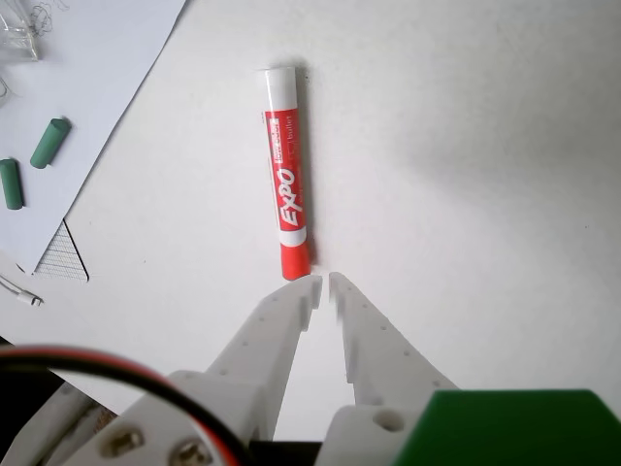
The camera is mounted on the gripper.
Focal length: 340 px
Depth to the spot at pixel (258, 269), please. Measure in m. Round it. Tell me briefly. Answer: 0.22 meters from the camera.
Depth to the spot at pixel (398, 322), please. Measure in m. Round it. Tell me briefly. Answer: 0.21 meters from the camera.
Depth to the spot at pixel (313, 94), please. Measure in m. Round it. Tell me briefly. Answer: 0.16 meters from the camera.
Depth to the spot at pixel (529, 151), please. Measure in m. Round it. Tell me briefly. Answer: 0.15 meters from the camera.
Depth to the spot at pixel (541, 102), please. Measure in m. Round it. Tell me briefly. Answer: 0.14 meters from the camera.
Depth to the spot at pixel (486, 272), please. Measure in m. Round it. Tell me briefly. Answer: 0.18 meters from the camera.
